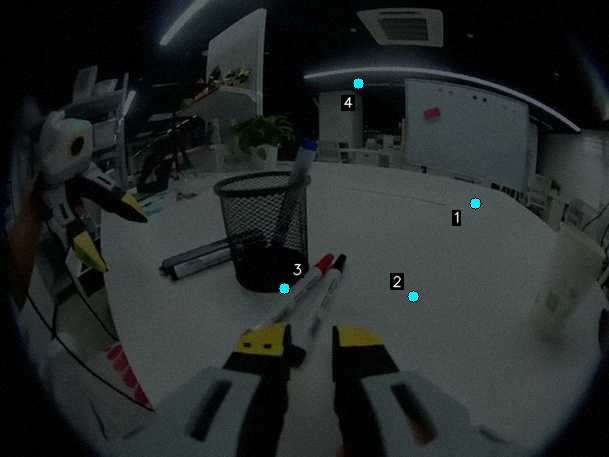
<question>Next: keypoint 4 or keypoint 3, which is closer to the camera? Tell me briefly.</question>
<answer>That would be keypoint 3.</answer>
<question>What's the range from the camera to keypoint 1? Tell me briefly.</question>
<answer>Roughly 46.7cm.</answer>
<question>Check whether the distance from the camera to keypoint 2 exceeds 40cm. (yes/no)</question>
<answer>no</answer>
